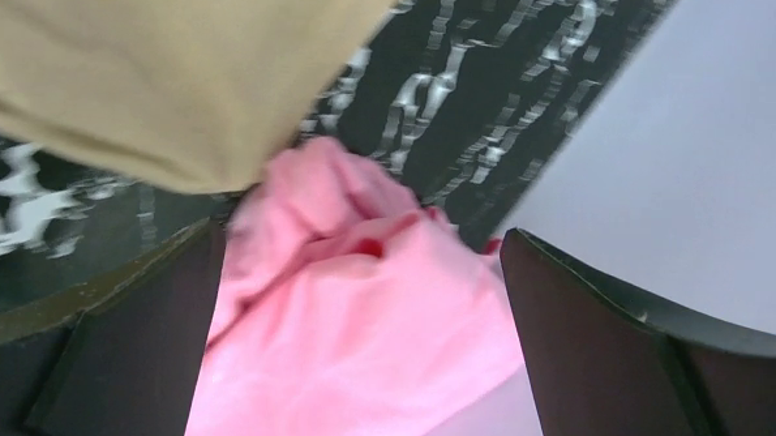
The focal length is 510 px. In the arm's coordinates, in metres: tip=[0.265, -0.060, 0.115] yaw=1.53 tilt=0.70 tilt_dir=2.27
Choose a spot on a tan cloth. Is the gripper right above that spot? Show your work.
Tan cloth: pixel (151, 9)
Going straight down, the gripper lands at: (243, 140)
Error right in the image ≈ -0.028 m
Error up in the image ≈ 0.057 m
Image right, in the arm's axes = (cos(yaw), sin(yaw)) = (cos(1.53), sin(1.53)) = (0.041, 0.999)
Image up, in the arm's axes = (-sin(yaw), cos(yaw)) = (-0.999, 0.041)
Move = error right × image right + error up × image up = -0.028 × (0.041, 0.999) + 0.057 × (-0.999, 0.041) = (-0.058, -0.026) m
New position = tip + move = (0.265, -0.060) + (-0.058, -0.026) = (0.207, -0.086) m
Distance to move = √((-0.058)² + (-0.026)²) = 0.064 m
Lined up (within 0.02 m)? 0.064 ≥ 0.02, so no
